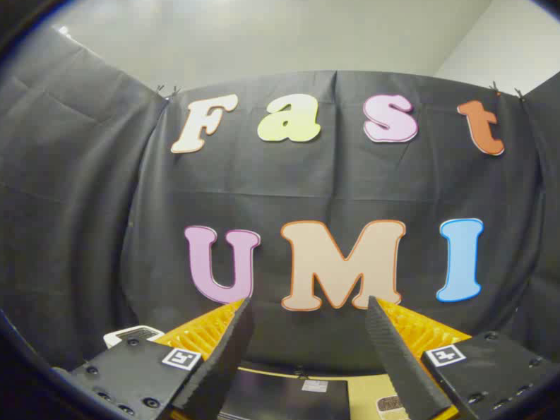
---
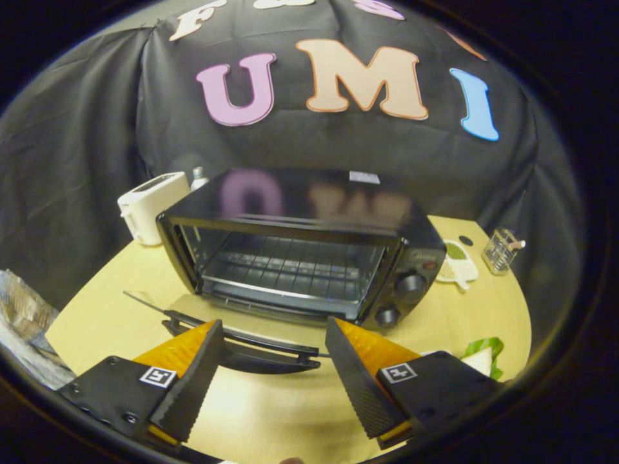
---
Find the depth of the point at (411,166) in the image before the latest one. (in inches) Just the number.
24.6
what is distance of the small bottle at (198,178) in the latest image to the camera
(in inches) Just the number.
17.6
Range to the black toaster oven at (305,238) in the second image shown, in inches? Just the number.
7.7
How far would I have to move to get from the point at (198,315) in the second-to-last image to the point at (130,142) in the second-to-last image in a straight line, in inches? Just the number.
34.8
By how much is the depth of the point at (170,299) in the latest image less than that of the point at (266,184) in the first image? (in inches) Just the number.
15.7
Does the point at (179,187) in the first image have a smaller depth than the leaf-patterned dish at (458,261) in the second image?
No
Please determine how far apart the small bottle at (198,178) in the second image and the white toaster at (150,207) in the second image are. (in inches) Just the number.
5.9
